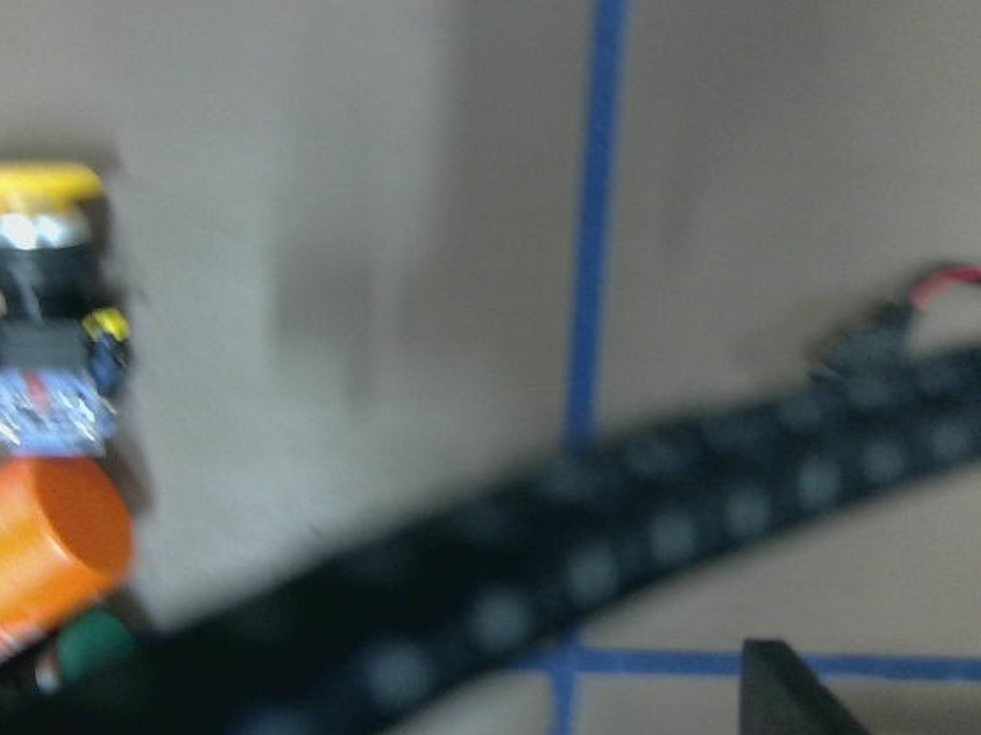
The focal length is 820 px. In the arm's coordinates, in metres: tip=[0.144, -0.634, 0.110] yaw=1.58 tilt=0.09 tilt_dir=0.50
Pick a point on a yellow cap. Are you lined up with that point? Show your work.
Yellow cap: at (18, 186)
Where the gripper would land: (443, 474)
Error right in the image: about -0.114 m
Error up in the image: about 0.096 m
Image right, in the arm's axes = (cos(yaw), sin(yaw)) = (cos(1.58), sin(1.58)) = (-0.009, 1.000)
Image up, in the arm's axes = (-sin(yaw), cos(yaw)) = (-1.000, -0.009)
Move = error right * image right + error up * image up = -0.114 * (-0.009, 1.000) + 0.096 * (-1.000, -0.009) = (-0.095, -0.115) m
Goal = tip + move = (0.144, -0.634) + (-0.095, -0.115) = (0.049, -0.749) m
Length of the move = sqrt((-0.095)^2 + (-0.115)^2) = 0.149 m
Lined up (within 0.02 m)? 0.149 >= 0.02, so no
